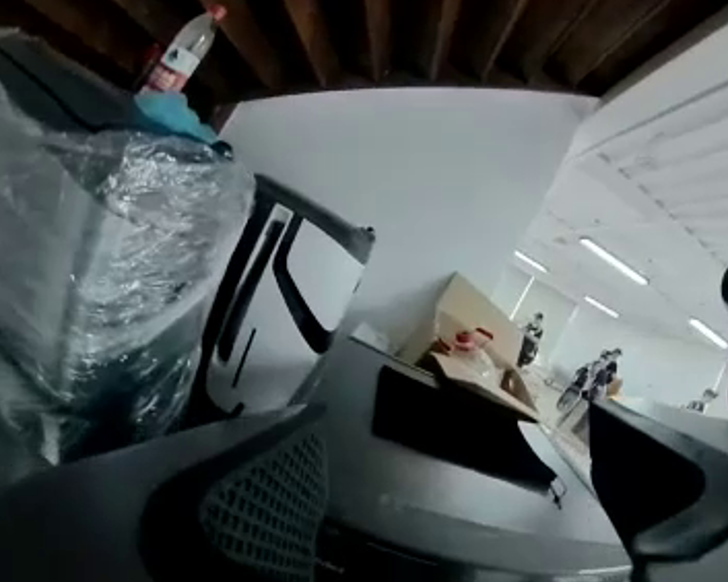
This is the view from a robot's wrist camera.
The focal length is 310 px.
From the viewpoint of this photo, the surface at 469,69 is 1.24 metres away.
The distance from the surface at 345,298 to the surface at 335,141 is 0.82 metres.
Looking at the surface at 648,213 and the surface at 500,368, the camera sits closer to the surface at 500,368.
